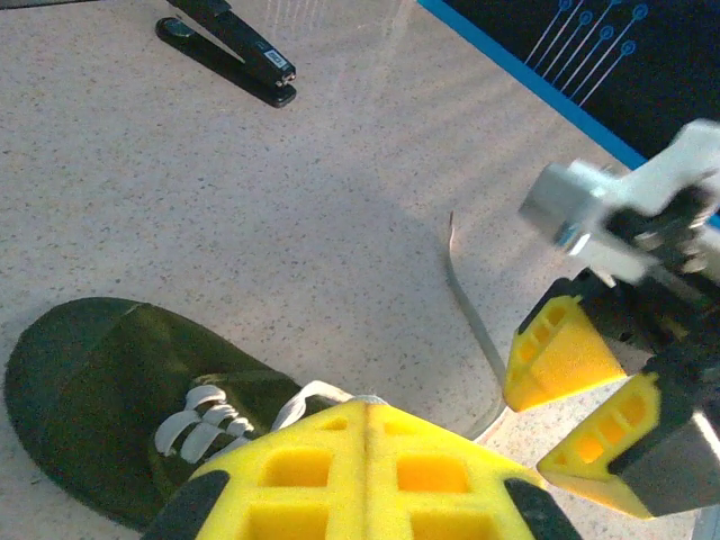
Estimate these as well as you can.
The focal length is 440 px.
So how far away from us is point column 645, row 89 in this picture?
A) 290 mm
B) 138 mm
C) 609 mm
C
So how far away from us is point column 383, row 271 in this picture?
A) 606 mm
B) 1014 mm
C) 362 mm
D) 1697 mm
C
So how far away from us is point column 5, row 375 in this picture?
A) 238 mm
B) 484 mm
A
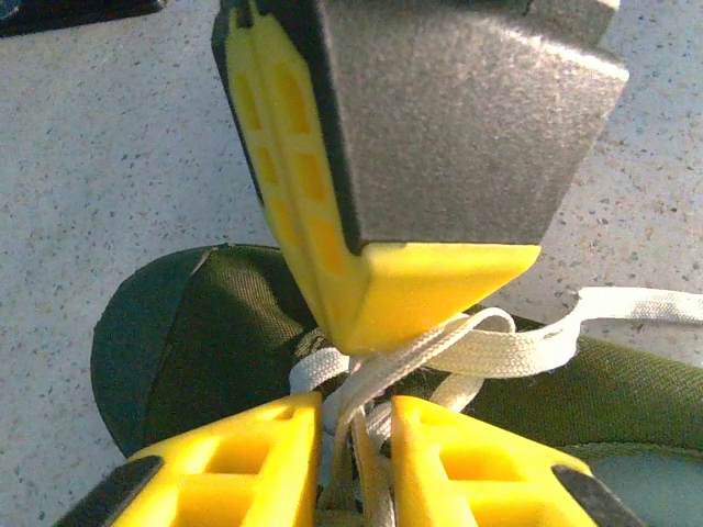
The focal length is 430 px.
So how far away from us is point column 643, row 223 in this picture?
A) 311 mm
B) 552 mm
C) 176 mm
C
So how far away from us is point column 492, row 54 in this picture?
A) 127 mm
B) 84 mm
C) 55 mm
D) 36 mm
C
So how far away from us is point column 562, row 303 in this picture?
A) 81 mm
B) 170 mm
B
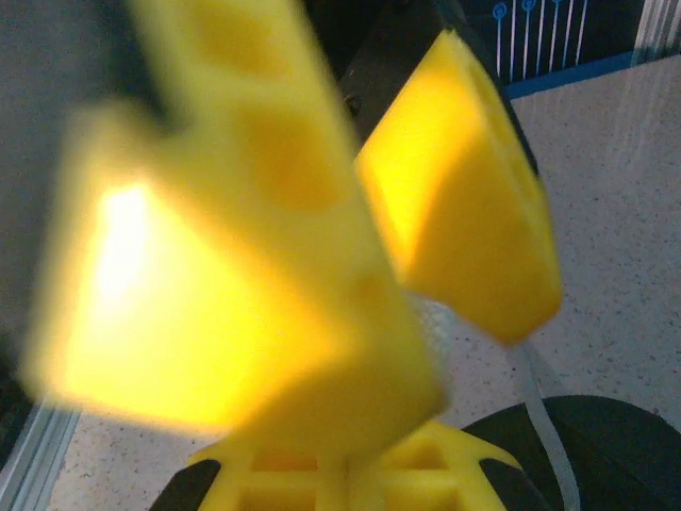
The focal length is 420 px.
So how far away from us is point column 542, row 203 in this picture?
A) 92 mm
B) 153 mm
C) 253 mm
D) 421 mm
A
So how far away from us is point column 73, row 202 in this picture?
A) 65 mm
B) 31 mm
B
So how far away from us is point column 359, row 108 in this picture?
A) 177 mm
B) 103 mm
B
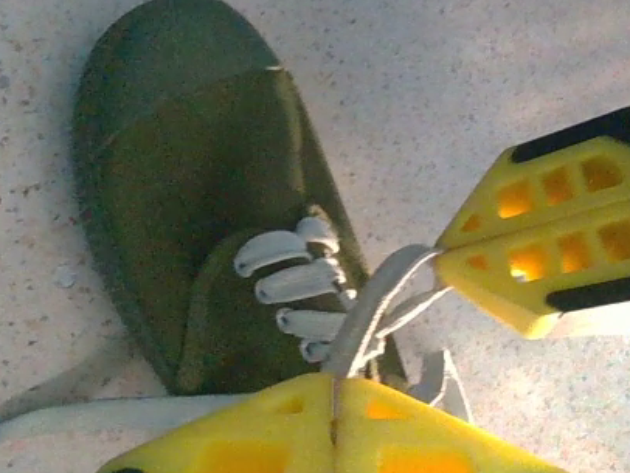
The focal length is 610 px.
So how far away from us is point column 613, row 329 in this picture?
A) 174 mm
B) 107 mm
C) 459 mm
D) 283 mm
A
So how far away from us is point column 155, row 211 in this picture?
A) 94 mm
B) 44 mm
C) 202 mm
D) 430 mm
C
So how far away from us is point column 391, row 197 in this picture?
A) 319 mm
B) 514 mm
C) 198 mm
A
